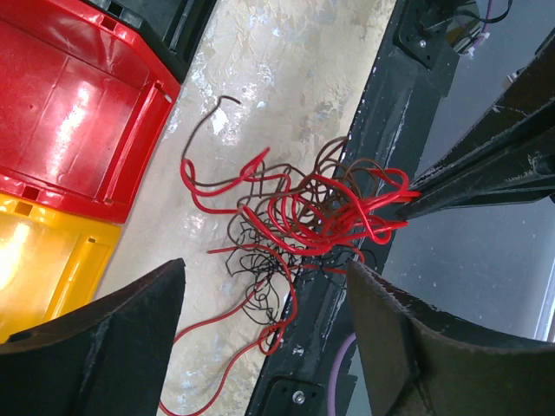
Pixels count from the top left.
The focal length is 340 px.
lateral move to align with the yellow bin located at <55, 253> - left: 0.170m
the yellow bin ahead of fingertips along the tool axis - 0.070m
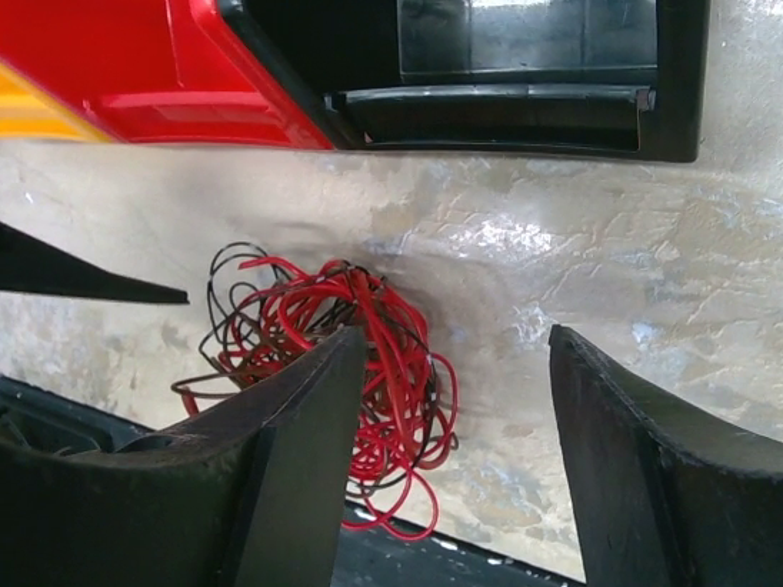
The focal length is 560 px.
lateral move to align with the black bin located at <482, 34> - right: 0.009m
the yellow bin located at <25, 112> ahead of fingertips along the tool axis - 0.138m
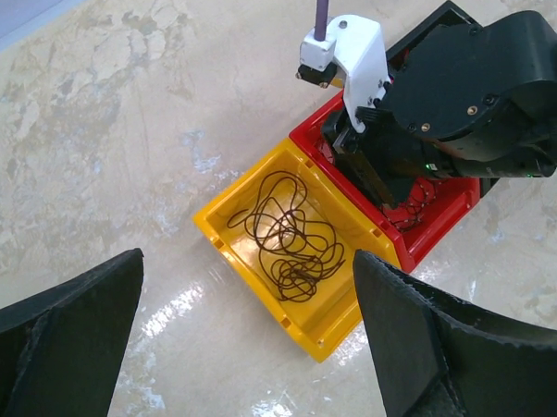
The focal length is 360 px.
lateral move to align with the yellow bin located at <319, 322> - right: 0.062m
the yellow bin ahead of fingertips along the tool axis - 0.069m
